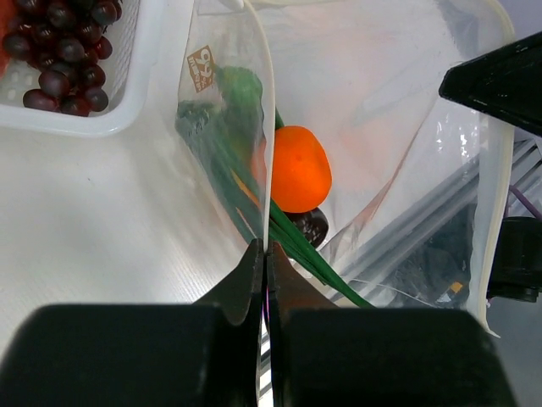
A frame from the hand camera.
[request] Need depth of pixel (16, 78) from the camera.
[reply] Roughly 275 mm.
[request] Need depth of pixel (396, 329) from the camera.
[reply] Roughly 32 mm.
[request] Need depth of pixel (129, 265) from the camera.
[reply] Roughly 306 mm.
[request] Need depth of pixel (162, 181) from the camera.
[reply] Roughly 325 mm.
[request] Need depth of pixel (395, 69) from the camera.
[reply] Roughly 461 mm.
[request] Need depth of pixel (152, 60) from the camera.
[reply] Roughly 233 mm.
